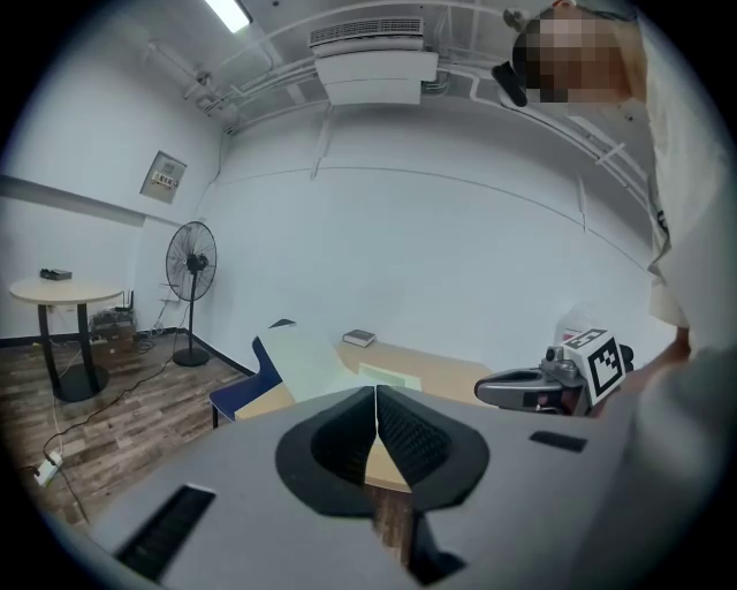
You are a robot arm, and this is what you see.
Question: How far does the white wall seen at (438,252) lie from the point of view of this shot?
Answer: 47.2 in

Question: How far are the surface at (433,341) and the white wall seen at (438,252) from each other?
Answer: 25.4 in

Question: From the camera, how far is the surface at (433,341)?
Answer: 47.0 in

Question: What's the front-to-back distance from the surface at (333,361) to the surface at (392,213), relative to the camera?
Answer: 24.8 in

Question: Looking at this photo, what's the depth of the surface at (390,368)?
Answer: 32.0 in

